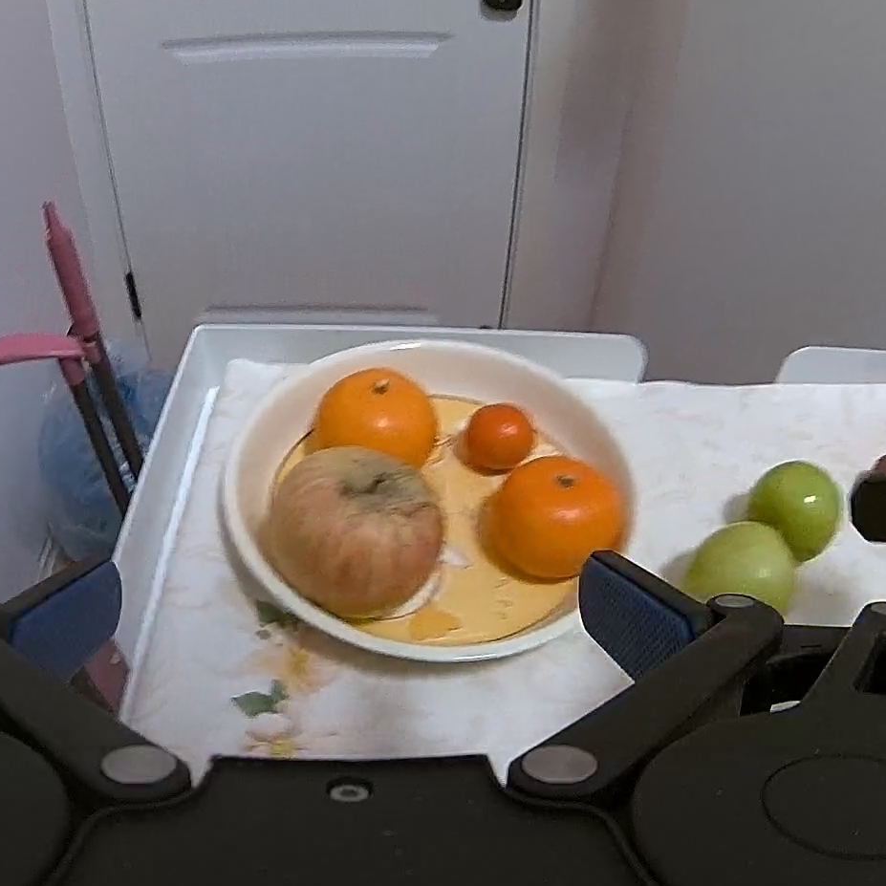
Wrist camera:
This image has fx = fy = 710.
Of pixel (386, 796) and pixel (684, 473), pixel (386, 796) is higher.
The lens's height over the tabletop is 280 mm.
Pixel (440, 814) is 216 mm above the tabletop.
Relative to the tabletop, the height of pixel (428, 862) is 220 mm.
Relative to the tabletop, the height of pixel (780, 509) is 38 mm.
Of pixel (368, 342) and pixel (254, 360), pixel (368, 342) is higher.
